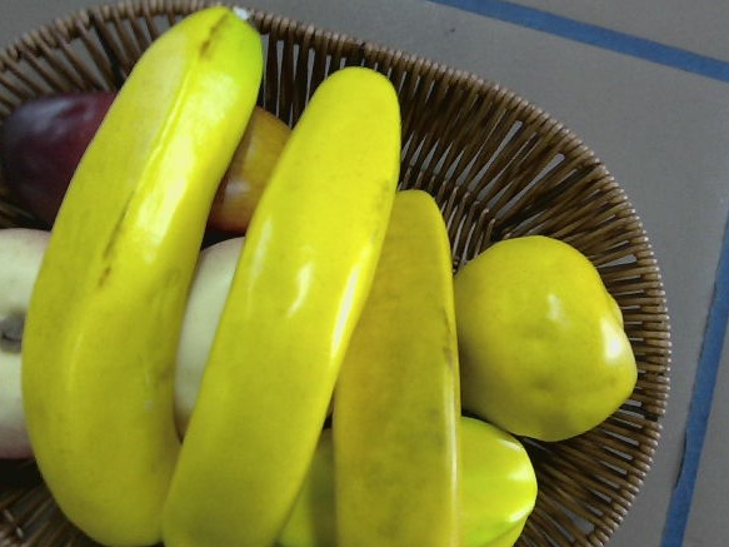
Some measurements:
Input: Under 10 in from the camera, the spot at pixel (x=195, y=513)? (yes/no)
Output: Yes
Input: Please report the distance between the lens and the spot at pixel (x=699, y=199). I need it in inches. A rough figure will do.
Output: 11 in
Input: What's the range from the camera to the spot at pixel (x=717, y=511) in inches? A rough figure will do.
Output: 11 in
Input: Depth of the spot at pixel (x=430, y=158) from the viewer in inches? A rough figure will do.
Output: 10 in
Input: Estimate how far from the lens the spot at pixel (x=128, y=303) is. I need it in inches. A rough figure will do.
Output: 6 in
